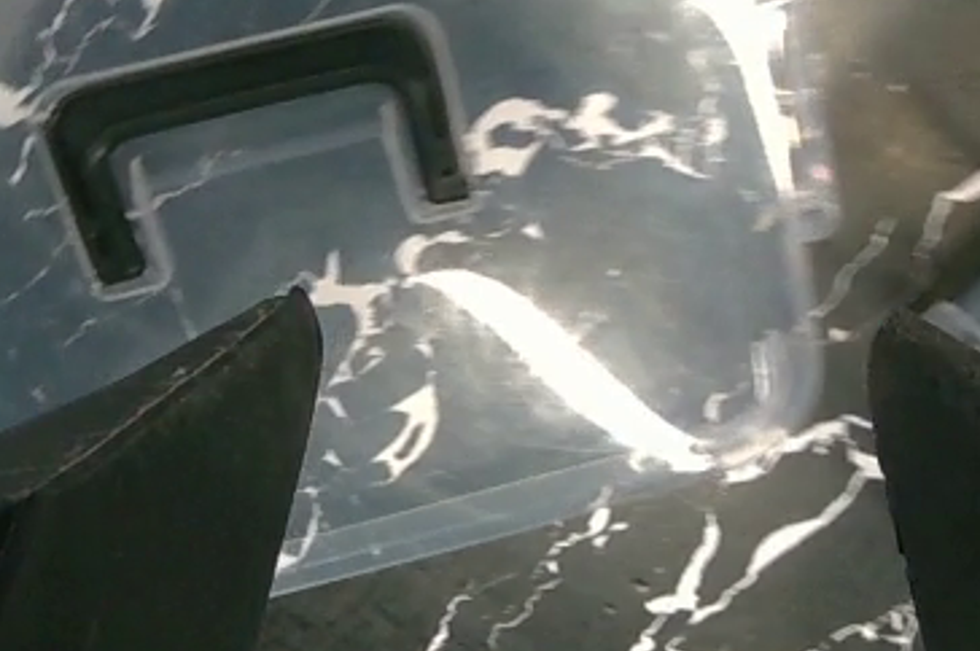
<question>Which side of the dark handle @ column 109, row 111 is its near side to the gripper, left or right, as the camera sees it?</question>
<answer>Right</answer>
<question>Which half of the picture (right or left) would you mask so that the dark handle disappears?</question>
<answer>Left</answer>
